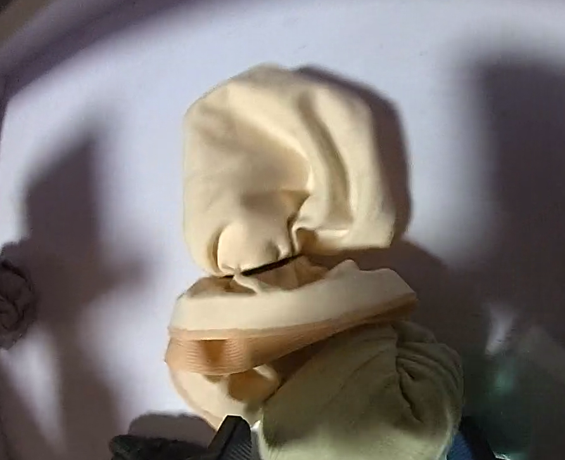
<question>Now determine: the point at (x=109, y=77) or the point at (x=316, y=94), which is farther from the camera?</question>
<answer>point at (x=109, y=77)</answer>
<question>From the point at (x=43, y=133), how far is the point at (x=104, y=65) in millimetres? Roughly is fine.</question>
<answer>80</answer>
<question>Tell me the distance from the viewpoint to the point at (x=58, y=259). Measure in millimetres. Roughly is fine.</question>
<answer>257</answer>
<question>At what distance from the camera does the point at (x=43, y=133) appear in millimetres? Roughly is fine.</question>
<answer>282</answer>
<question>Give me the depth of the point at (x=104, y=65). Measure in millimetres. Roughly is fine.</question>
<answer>261</answer>
